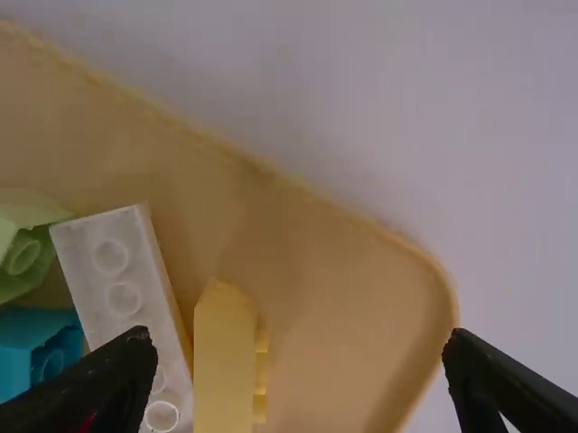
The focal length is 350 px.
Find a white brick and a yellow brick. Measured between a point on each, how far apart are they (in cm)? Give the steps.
White brick: pixel (127, 299), depth ≈ 12.7 cm
Yellow brick: pixel (224, 362), depth ≈ 11.3 cm
Difference in the image plane ≈ 4.1 cm
Depth difference = 12.7 − 11.3 = 1.4 cm
Total distance = √(difference in the image plane² + depth difference²) = √(4.1² + 1.4²) = 4.3 cm
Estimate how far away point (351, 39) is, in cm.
13.5
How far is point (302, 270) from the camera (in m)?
0.143
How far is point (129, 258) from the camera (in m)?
0.125
